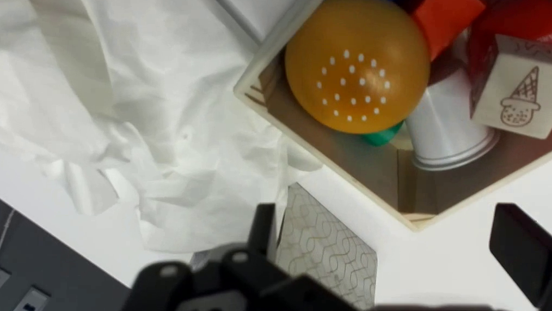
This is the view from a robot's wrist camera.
[request] Depth of point (372, 174) from the viewer in cm? No need to be exact. Number only.
[reply] 23
[request] From where this photo was taken, how far away is point (470, 168) in cm? No need to be exact. Number only.
[reply] 22
[request] Is the camera closer to the orange-yellow dotted ball at (357, 62) than to the low open tray-like box at (333, 163)? (Y/N)
[reply] Y
[request] Between point (83, 83) and the patterned tissue box at (326, 241), which is at greater depth?
[reply] patterned tissue box at (326, 241)
[request] How much distance separates the camera from point (342, 222) in cm? No need to be exact. Number only.
[reply] 33
